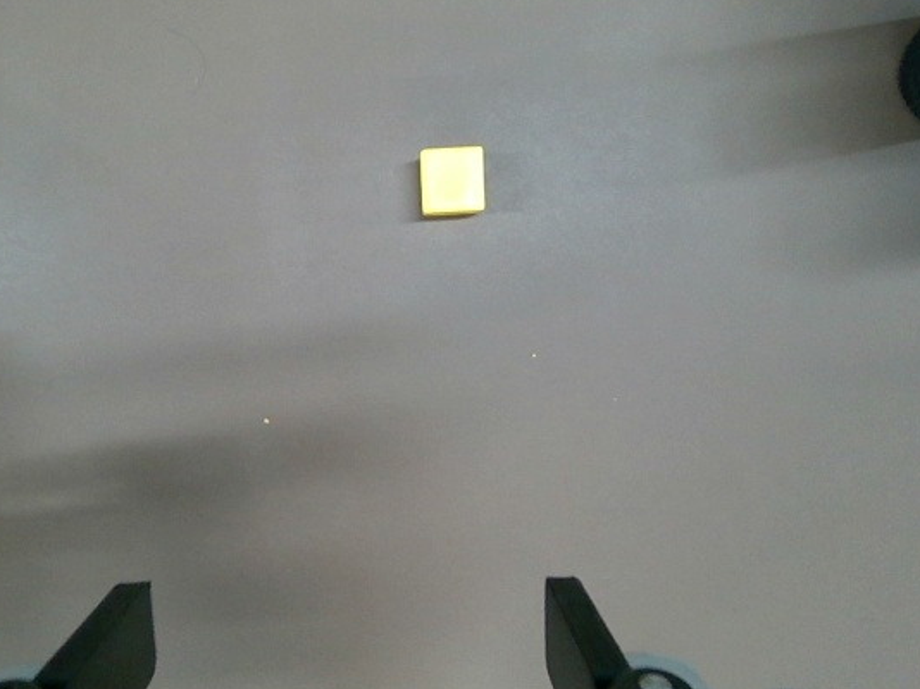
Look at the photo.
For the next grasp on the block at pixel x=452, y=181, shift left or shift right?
Right
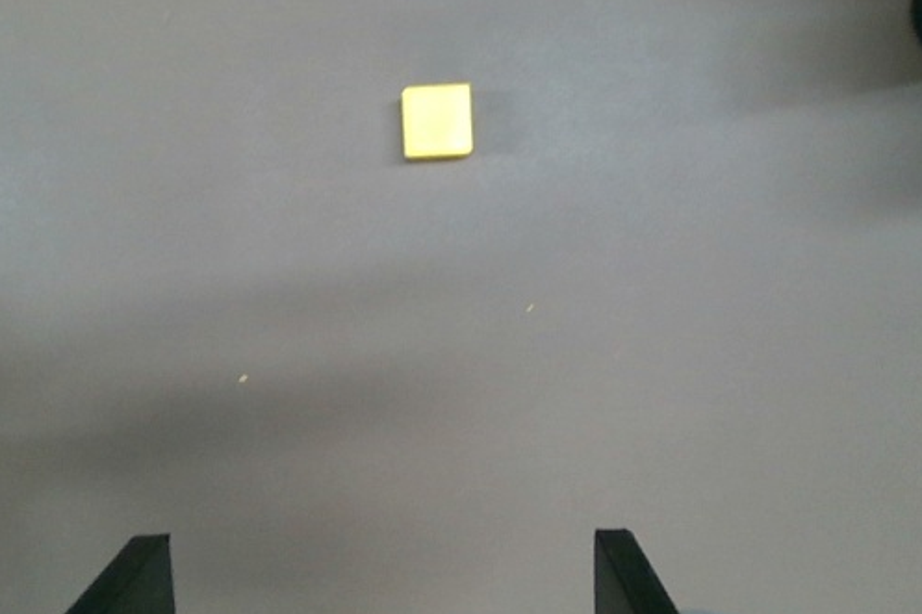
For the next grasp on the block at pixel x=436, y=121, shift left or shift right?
Right
